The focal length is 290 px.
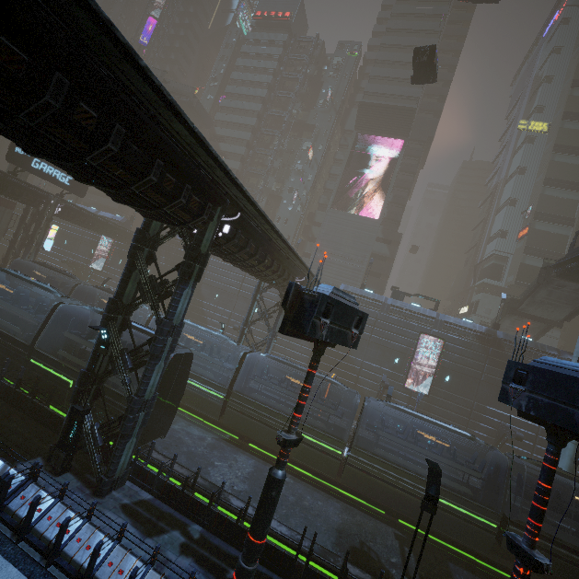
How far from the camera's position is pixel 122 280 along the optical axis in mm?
11858

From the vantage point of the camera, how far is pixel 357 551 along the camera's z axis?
13935 mm

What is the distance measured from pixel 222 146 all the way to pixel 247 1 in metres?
45.2

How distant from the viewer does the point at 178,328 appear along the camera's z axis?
38.3 feet

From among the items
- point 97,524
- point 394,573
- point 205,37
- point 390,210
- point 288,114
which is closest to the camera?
point 97,524

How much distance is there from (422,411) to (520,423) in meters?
9.25

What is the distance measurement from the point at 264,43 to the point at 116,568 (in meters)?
75.0

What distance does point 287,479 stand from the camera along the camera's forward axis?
17.9 m

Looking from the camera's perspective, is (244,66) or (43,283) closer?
(43,283)

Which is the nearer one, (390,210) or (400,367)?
(400,367)

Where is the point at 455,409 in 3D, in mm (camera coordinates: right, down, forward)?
(17752, 12814, 31609)

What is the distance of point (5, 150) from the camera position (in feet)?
252

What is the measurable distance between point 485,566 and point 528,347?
76.5 ft

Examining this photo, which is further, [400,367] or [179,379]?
[400,367]

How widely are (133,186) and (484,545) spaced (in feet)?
74.8

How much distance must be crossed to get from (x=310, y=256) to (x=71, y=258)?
130 feet

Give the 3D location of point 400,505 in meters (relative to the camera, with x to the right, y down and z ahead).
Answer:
(6.26, 12.15, 16.61)

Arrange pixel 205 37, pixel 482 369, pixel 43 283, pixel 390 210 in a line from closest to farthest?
pixel 43 283 < pixel 482 369 < pixel 390 210 < pixel 205 37

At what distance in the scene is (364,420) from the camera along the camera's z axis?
1270 inches

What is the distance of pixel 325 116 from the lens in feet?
181

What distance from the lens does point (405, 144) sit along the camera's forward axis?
48911 mm

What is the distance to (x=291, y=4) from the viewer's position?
57.3 metres

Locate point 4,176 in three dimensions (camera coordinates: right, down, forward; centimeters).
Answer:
(-2749, -1091, 2831)
